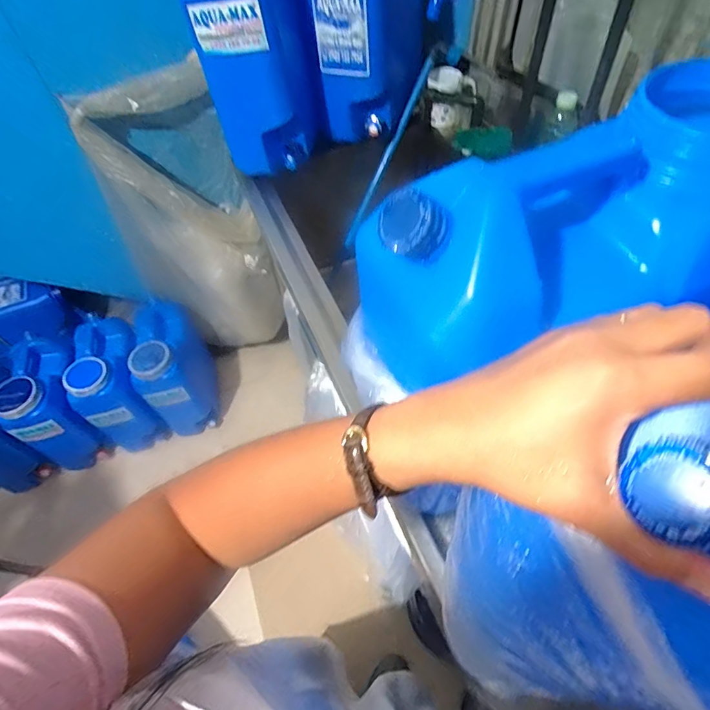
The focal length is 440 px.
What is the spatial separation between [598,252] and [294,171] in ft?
2.53

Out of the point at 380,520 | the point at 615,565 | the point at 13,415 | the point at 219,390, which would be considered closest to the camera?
the point at 615,565

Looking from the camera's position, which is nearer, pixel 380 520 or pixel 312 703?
pixel 312 703

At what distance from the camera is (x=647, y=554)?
167 millimetres

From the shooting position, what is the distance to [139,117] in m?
1.09

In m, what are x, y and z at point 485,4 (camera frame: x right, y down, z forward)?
(0.308, -0.826, 1.032)

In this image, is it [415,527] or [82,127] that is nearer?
[415,527]

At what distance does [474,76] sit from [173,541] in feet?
3.80

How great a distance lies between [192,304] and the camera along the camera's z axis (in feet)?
4.88

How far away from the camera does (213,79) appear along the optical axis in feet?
2.71

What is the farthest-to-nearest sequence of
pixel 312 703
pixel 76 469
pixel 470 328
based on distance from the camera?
pixel 76 469, pixel 312 703, pixel 470 328

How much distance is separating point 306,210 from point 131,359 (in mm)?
698

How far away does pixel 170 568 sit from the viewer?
270 mm

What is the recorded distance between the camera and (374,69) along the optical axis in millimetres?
902

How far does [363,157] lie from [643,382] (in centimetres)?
102.5

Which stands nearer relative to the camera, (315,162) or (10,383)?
(315,162)

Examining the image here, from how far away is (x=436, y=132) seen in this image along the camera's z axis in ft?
3.57

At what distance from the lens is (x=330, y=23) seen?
33.18 inches

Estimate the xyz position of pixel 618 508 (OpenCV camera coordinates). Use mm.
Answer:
(104, 60, 172)

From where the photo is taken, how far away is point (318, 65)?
0.90 meters

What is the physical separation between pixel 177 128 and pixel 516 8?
883 mm

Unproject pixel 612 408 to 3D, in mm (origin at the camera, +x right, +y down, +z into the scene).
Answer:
(101, 21, 172)

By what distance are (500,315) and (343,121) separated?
88.8 cm
